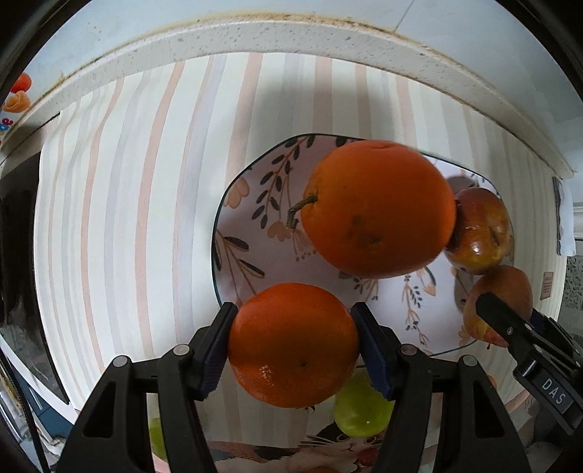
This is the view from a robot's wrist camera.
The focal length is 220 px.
Question: Does the red-yellow apple at column 481, row 229 lie farther from the camera than the point at column 357, row 96? Write 1 for yes and 0 for no.
Answer: 0

Question: is the striped mat at column 120, row 218 behind the small orange at column 293, row 344 depth-wise
Write 1 for yes and 0 for no.
Answer: 1

Question: From the camera, how far is the point at column 436, row 203? Say it as you would aloud.
Answer: Eighty-two millimetres.

Question: Along the viewing direction, how far away is the point at column 305, row 436? Say it as you would aloud.
Answer: One hundred sixty-seven millimetres.

